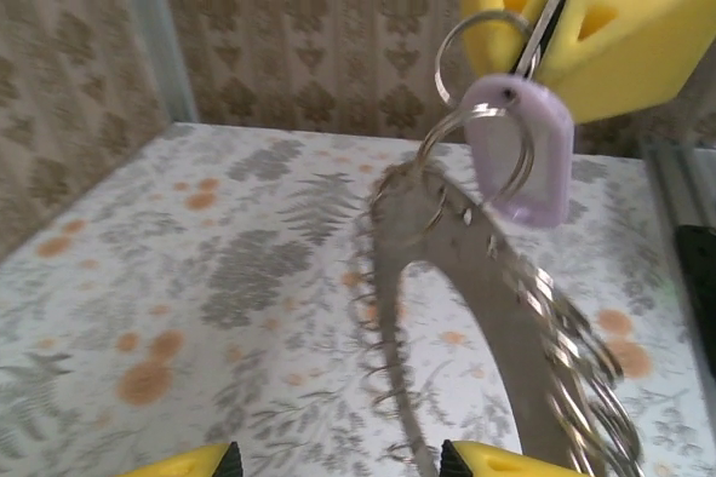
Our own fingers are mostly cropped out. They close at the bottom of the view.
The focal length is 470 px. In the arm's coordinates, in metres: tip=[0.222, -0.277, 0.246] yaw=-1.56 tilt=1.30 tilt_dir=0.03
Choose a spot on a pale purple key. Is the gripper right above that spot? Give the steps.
Pale purple key: pixel (522, 144)
Where the gripper would land: below the picture
Gap right in the picture ≈ 0.039 m
Gap up in the picture ≈ 0.039 m
Picture right, in the arm's axes = (cos(yaw), sin(yaw)) = (cos(-1.56), sin(-1.56)) = (0.011, -1.000)
Picture up, in the arm's axes = (-sin(yaw), cos(yaw)) = (1.000, 0.011)
Move = gap right * picture right + gap up * picture up = 0.039 * (0.011, -1.000) + 0.039 * (1.000, 0.011) = (0.039, -0.039) m
New position = tip + move = (0.222, -0.277) + (0.039, -0.039) = (0.261, -0.316) m
Length of the move = sqrt(0.039^2 + (-0.039)^2) = 0.055 m
Lined up (within 0.02 m)? 0.055 >= 0.02, so no
